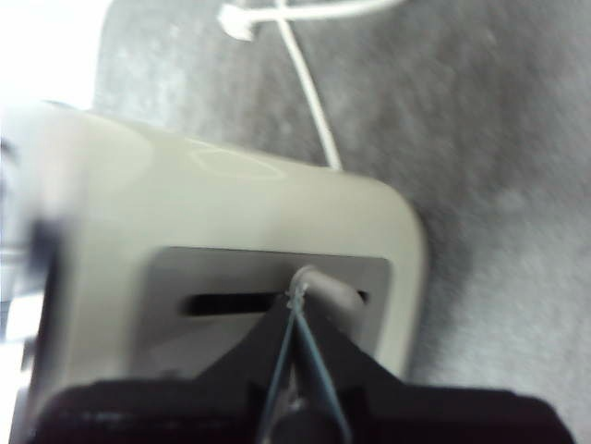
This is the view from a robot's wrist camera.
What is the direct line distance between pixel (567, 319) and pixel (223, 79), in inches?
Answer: Roughly 14.5 inches.
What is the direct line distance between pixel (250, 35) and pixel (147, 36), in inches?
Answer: Roughly 13.2 inches.
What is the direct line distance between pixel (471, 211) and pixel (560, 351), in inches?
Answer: Roughly 2.8 inches.
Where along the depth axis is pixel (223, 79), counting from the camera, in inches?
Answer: Close to 16.9 inches.
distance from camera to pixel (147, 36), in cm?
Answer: 64.0 centimeters.
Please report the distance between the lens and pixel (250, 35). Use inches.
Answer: 15.2 inches, roughly.
